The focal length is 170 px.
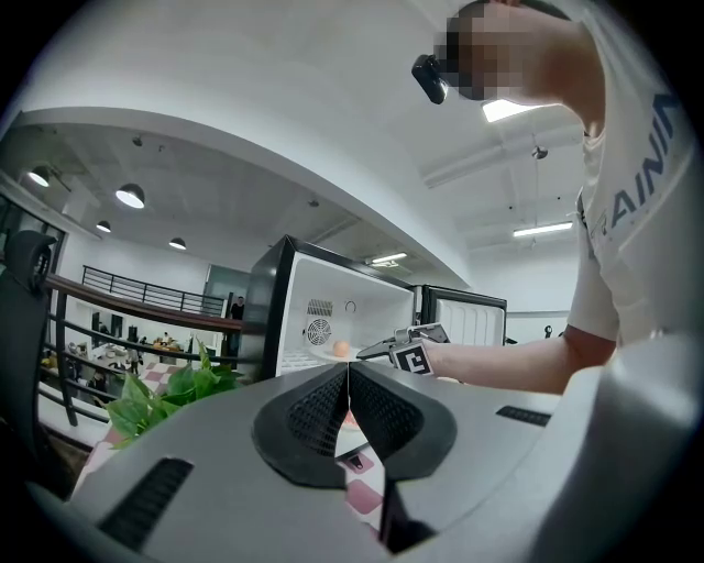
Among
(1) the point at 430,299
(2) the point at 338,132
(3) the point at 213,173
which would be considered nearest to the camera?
(1) the point at 430,299

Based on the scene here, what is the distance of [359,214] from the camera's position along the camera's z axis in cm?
166.8

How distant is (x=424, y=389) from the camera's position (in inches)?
2.58

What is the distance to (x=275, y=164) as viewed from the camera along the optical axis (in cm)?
105.7

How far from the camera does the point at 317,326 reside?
1.594ft

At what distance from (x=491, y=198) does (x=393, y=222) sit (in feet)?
8.186

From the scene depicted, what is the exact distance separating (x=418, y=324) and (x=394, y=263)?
14.940 ft

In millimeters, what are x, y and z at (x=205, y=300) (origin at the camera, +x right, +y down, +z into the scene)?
(-4120, 525, 3894)

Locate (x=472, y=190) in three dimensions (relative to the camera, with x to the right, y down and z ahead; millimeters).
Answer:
(2250, -1674, 2388)

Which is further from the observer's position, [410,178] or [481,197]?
[481,197]

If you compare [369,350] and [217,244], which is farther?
[217,244]

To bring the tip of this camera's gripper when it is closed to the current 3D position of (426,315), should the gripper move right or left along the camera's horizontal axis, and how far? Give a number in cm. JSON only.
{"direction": "right", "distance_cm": 21.1}

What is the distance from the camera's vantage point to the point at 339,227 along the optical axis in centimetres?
363.2

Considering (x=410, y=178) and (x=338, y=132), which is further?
(x=410, y=178)

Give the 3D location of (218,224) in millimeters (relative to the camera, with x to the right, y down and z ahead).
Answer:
(-3309, -1469, 3468)

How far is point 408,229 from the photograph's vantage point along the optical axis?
1.969 meters

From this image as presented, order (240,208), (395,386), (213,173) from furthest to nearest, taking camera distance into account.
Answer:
(240,208) → (213,173) → (395,386)

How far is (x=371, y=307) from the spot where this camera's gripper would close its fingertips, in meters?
0.476

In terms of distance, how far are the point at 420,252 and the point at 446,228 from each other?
1.171 m

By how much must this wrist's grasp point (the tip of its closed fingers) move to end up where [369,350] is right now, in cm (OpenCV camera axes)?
(3.5, 9.1, 22.8)

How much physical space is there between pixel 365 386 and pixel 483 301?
0.608 metres

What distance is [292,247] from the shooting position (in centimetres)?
24.7

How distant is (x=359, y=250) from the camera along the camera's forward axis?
4785 millimetres

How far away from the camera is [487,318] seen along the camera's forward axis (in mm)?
483

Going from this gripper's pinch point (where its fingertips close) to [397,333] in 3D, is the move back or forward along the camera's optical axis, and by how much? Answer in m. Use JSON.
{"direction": "forward", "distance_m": 0.202}

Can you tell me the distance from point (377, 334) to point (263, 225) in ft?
13.220

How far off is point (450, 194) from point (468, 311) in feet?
10.284
